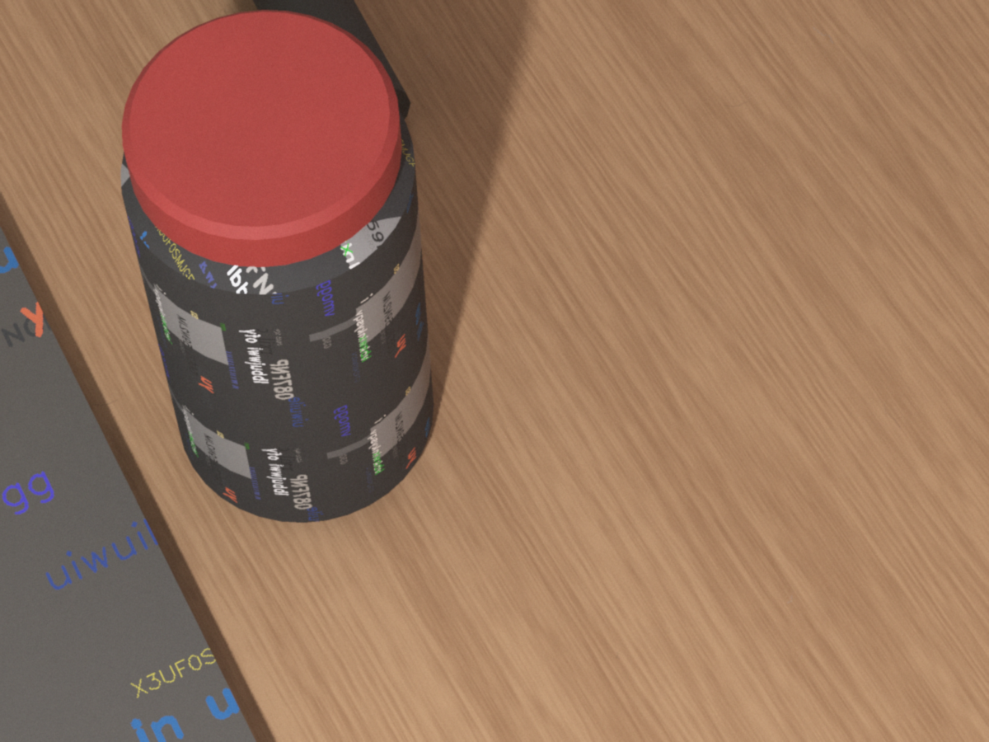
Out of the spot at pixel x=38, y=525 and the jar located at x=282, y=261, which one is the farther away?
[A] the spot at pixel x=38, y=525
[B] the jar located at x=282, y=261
A

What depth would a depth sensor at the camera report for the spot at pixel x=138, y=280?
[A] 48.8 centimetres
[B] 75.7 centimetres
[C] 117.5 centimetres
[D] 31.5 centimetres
B

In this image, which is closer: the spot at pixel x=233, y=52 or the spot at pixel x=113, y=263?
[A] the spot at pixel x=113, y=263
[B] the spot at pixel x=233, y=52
B

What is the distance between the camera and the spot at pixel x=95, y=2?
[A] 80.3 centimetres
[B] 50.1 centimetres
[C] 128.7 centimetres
A

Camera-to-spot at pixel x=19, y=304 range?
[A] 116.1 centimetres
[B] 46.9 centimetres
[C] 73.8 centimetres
C

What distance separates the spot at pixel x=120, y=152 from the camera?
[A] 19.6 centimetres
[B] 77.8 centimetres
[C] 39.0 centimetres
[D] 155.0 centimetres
B

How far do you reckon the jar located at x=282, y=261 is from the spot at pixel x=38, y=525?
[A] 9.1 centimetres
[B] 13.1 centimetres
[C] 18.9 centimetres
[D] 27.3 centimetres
B

